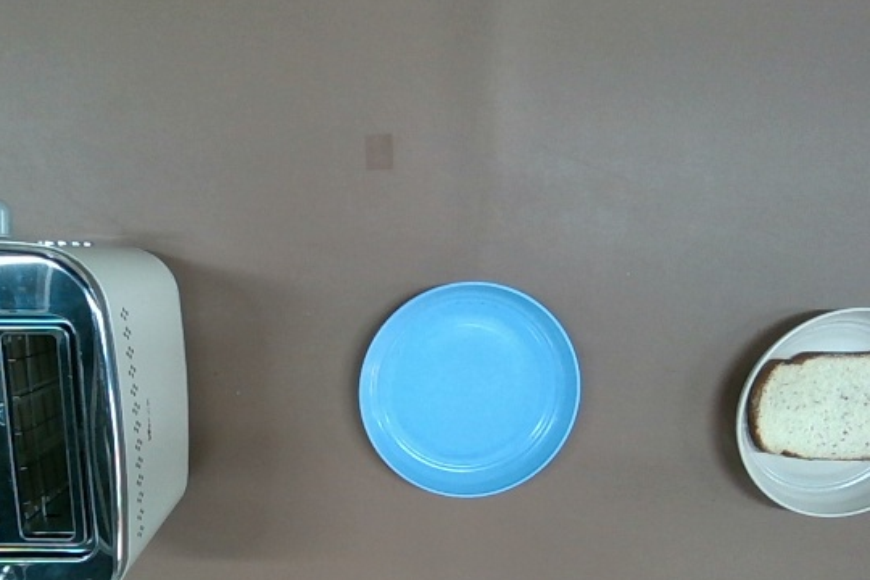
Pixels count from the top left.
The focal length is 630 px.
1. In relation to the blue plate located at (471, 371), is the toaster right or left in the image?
left
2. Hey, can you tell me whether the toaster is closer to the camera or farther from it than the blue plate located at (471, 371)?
closer
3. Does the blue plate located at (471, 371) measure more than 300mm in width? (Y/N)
N
